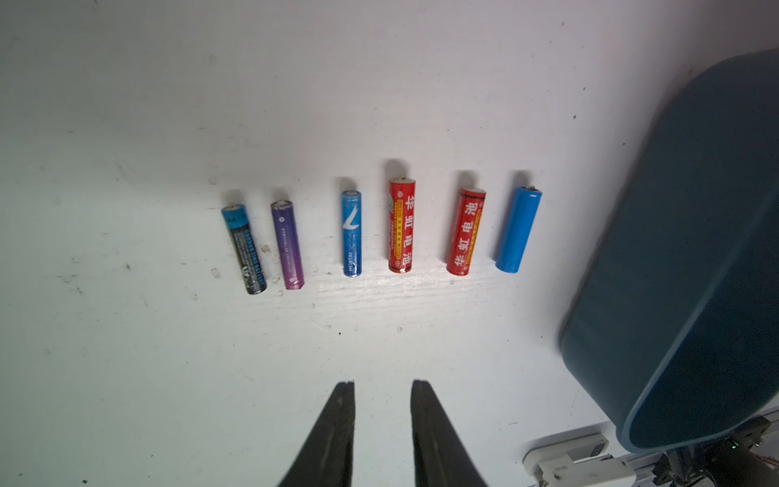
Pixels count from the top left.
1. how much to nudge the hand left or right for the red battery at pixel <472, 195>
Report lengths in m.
0.045m to the right.
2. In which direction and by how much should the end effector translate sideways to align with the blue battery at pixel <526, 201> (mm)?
78mm to the right.
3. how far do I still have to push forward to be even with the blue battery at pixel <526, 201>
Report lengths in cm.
8.4cm.
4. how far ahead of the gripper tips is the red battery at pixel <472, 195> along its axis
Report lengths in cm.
7.6cm.
